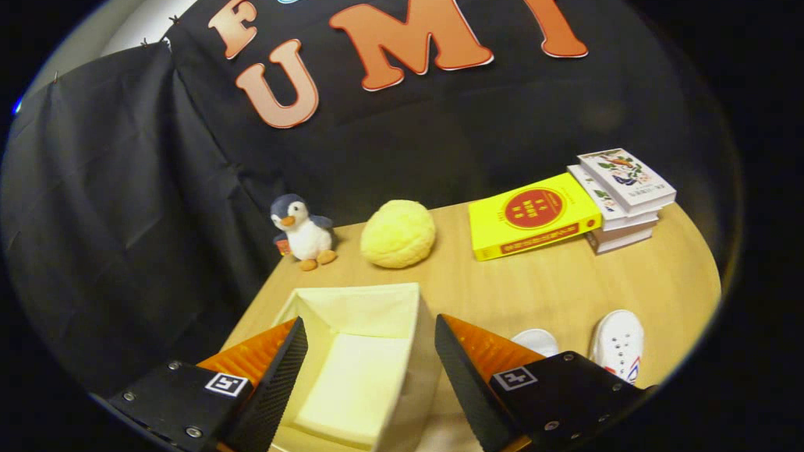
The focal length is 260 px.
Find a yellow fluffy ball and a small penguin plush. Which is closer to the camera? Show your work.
Yellow fluffy ball: at (398, 232), depth ≈ 49.0 cm
Small penguin plush: at (305, 227), depth ≈ 63.5 cm
Depths: 49.0 < 63.5
Closer: yellow fluffy ball
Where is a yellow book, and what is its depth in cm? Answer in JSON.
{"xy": [543, 213], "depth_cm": 41.2}
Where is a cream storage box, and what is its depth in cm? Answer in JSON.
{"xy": [367, 380], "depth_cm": 31.9}
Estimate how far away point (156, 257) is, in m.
0.697
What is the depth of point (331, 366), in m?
0.364
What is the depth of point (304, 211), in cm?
62.7
